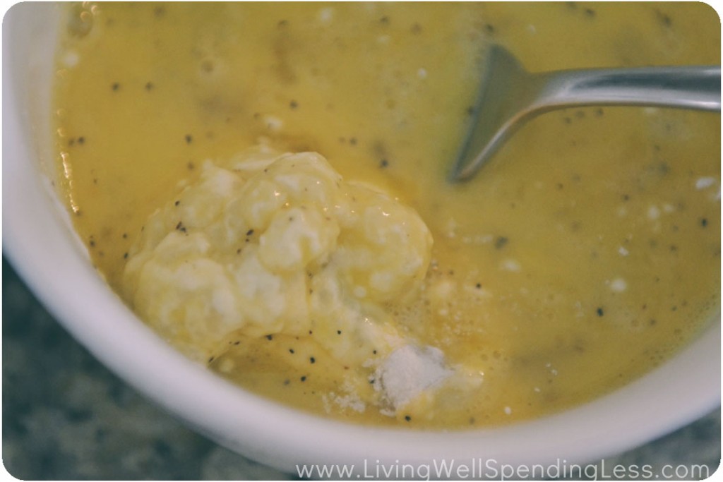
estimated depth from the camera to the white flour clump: 0.230 m
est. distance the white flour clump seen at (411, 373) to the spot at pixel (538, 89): 0.063 m
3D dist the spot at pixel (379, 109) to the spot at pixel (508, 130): 0.026 m
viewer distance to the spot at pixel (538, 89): 0.247 m
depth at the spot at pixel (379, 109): 0.252 m
